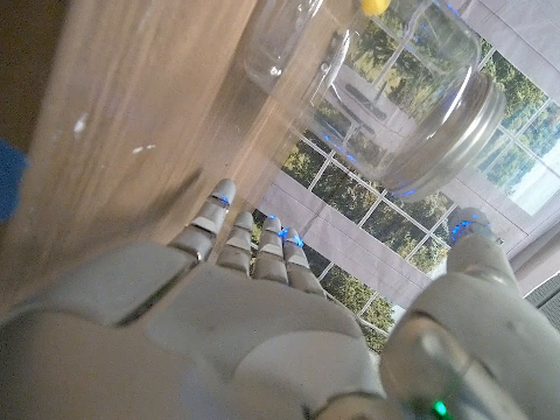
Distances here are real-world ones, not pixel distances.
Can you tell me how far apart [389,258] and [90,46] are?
890 mm

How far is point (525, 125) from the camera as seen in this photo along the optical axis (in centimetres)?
62.2

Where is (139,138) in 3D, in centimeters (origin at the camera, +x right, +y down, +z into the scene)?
(-5.2, -2.5, 11.0)

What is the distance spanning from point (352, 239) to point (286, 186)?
0.274 m

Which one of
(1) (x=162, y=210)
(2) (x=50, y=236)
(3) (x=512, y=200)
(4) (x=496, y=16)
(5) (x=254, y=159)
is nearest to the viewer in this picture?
(2) (x=50, y=236)

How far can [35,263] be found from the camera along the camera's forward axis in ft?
0.339

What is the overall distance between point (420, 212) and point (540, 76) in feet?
1.411

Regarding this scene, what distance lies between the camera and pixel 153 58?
0.297ft

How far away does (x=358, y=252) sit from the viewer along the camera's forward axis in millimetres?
854

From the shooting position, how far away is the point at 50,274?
11.5 centimetres

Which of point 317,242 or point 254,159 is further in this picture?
point 317,242

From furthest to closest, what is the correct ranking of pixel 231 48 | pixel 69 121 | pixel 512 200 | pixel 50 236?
1. pixel 512 200
2. pixel 231 48
3. pixel 50 236
4. pixel 69 121

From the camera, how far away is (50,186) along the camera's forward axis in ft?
0.288

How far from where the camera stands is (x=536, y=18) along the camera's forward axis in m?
0.560

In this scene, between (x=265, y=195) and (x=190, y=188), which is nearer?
(x=190, y=188)

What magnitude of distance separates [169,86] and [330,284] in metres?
0.890

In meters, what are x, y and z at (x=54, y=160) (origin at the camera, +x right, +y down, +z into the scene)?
(-0.061, -0.012, 0.083)

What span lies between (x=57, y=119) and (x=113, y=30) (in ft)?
0.083

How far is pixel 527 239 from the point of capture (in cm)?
70.1

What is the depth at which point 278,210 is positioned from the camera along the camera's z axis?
2.859 ft

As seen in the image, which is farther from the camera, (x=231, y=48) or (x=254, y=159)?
(x=254, y=159)

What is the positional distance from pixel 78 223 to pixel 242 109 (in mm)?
116

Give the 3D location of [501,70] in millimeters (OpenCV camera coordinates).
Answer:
(569, -332, 607)
